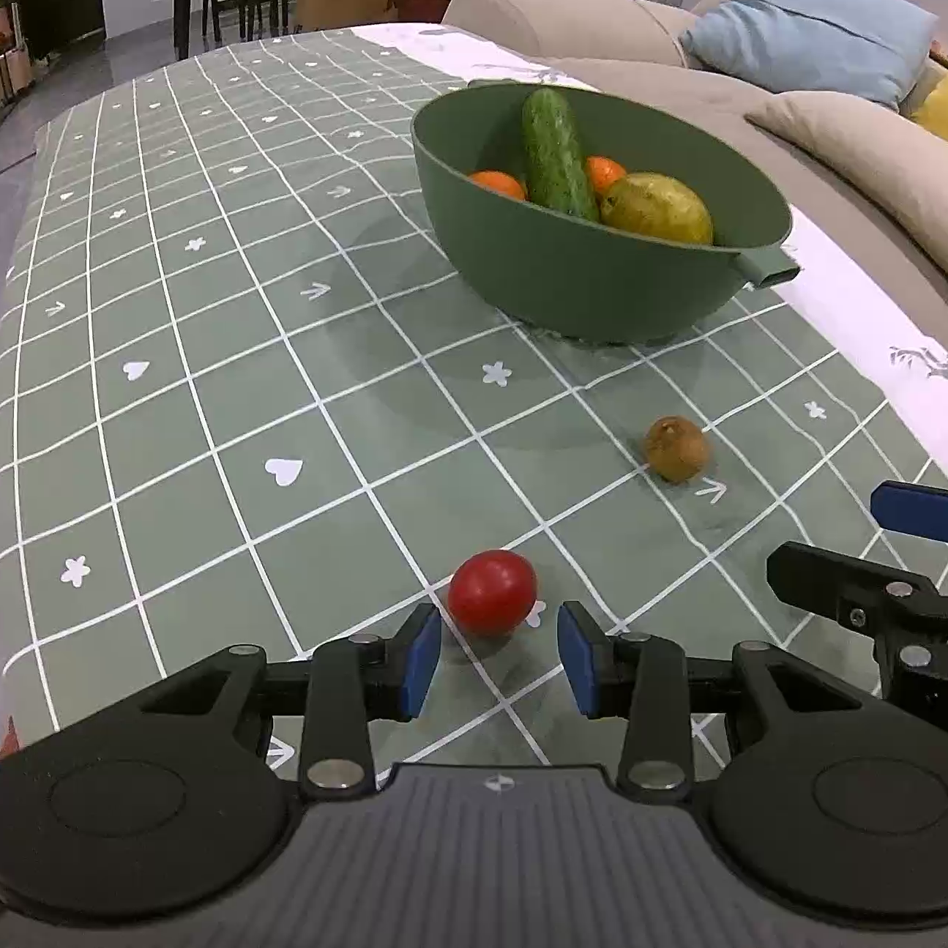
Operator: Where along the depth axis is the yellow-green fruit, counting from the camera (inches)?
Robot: 9.7in.
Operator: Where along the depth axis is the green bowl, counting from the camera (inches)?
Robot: 8.1in.
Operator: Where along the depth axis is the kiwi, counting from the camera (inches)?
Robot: 8.2in.
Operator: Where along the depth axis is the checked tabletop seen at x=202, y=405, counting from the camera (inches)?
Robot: 8.4in.
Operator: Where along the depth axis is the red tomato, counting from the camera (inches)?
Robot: 6.1in.
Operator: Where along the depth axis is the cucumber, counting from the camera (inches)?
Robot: 10.1in.
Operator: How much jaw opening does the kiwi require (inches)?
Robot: 1.1in.
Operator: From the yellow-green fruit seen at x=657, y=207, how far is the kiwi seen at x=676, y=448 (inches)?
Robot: 5.3in.
